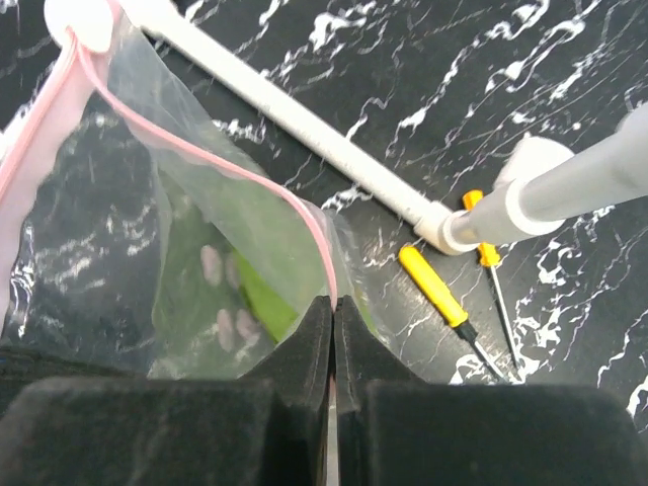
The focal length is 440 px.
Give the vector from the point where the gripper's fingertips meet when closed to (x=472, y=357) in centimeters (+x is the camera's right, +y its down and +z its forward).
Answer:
(13.0, 8.3, 23.9)

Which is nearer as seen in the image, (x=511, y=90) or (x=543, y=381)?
(x=543, y=381)

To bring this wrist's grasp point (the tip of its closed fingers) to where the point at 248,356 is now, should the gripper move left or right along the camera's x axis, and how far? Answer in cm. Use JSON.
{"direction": "left", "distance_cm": 7.0}

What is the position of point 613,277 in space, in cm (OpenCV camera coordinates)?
(26.6, 3.2, 39.2)

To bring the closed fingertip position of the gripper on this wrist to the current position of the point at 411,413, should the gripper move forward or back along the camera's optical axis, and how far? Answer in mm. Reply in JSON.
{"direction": "back", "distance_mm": 117}

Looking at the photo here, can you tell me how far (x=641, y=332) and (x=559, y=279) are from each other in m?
0.088

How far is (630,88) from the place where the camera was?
41.2 centimetres

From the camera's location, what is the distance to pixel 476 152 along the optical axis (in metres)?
0.410

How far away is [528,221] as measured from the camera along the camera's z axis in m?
0.224

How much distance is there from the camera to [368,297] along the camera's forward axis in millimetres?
396

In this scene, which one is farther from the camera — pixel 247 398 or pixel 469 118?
pixel 469 118

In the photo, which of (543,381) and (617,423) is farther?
(543,381)

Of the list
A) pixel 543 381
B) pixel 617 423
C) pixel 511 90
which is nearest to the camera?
pixel 617 423

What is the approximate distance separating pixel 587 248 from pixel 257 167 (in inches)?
12.42

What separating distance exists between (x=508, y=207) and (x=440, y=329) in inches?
7.52

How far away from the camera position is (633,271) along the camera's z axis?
0.392 meters

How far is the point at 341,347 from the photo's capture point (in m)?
0.097

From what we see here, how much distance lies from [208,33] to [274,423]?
18.17 inches

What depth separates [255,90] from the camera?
404 mm

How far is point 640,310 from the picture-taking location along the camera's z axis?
1.272 feet

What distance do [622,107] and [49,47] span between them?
0.559 m

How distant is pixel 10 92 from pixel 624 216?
0.596 metres

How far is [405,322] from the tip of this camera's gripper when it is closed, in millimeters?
260

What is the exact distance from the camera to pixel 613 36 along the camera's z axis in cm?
41.9

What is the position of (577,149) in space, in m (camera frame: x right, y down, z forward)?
(0.241, -0.089, 0.408)

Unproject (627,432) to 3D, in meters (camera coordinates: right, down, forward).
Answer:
(0.022, 0.014, 0.031)

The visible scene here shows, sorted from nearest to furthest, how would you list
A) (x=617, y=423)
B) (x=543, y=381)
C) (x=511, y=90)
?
(x=617, y=423) → (x=543, y=381) → (x=511, y=90)
